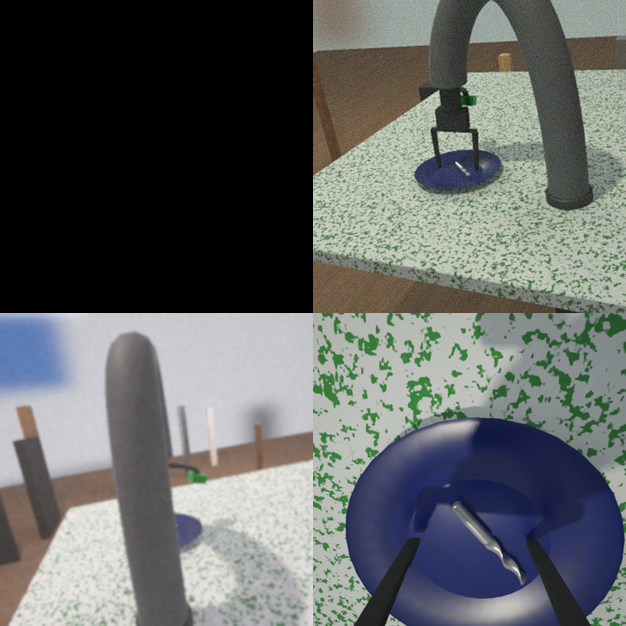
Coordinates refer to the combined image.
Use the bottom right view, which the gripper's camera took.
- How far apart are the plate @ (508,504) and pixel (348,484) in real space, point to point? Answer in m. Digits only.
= 0.12
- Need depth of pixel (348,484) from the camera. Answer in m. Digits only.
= 0.14
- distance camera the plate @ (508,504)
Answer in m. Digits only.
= 0.13
